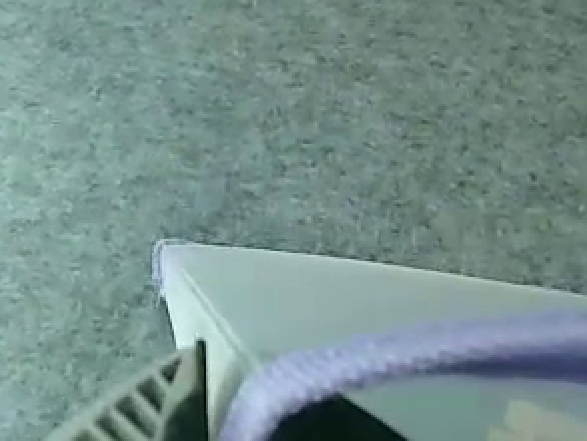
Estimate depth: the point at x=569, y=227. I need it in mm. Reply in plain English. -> The camera is separated from the point at x=569, y=227 by 345 mm.
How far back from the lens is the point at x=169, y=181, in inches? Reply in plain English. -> The point at x=169, y=181 has a depth from the camera of 13.5 in.
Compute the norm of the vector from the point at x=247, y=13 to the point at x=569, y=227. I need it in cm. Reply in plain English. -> The segment joining the point at x=247, y=13 and the point at x=569, y=227 has a length of 16.8 cm.
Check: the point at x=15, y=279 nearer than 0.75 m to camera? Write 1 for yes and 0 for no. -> 1
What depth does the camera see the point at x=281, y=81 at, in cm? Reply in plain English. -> The distance between the lens and the point at x=281, y=81 is 38.1 cm.
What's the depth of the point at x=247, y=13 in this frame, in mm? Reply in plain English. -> The z-distance from the camera to the point at x=247, y=13 is 403 mm.
